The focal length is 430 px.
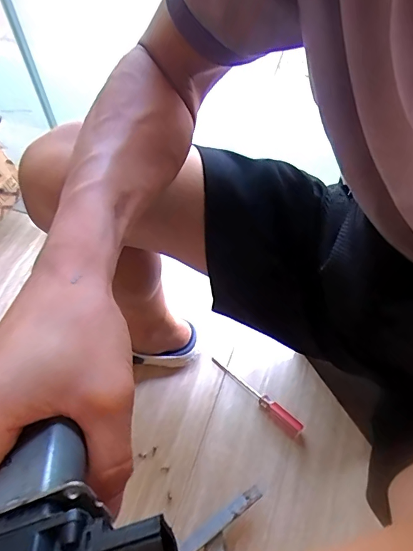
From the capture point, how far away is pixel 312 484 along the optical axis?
2.129 feet

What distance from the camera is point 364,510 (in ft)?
2.032

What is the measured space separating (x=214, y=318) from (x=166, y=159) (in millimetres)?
465

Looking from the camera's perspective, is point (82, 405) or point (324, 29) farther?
point (324, 29)

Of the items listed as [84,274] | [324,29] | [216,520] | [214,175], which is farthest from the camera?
[216,520]

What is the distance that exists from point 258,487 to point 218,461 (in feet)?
0.232

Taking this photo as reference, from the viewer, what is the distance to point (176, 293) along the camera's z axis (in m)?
0.733

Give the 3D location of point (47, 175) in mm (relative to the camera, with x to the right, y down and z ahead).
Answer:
(-140, -88, 376)

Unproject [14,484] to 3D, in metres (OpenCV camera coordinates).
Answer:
(-0.076, 0.083, 0.170)

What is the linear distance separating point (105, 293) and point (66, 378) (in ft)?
0.163

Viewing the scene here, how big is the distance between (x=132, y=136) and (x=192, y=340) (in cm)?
48.8

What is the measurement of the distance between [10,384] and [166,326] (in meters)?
0.502

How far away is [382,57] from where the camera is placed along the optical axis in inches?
9.36

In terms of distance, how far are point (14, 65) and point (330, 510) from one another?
1062 mm

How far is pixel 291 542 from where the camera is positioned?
1.985 ft

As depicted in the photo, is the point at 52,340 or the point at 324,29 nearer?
the point at 52,340

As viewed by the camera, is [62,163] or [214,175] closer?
[62,163]

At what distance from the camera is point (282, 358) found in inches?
30.46

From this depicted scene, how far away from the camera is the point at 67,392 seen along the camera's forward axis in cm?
18.8

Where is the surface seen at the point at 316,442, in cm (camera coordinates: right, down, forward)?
(17.7, 26.8, 68.5)

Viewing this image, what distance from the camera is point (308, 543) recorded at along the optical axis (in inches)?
23.76

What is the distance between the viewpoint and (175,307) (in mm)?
740

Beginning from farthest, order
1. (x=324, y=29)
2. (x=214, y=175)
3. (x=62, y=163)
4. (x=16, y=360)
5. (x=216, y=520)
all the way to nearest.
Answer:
(x=216, y=520) > (x=214, y=175) > (x=62, y=163) > (x=324, y=29) > (x=16, y=360)
